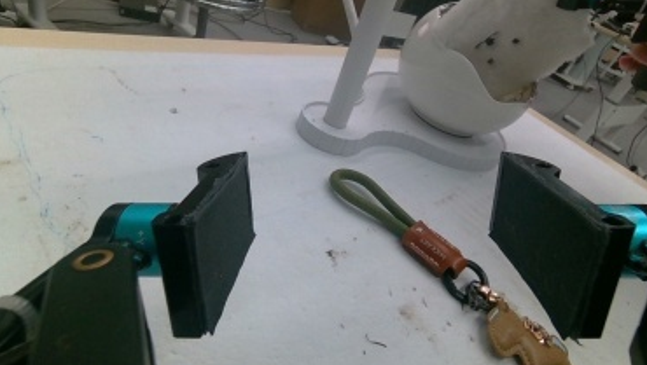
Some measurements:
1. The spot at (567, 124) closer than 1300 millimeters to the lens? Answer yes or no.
no
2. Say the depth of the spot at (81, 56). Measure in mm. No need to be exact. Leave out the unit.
294
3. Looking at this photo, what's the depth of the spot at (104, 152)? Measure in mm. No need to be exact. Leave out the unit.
224
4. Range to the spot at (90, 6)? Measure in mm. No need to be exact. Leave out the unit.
1852
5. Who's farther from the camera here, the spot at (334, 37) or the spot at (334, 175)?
spot at (334, 37)
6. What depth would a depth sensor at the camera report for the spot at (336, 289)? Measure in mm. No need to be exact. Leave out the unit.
201
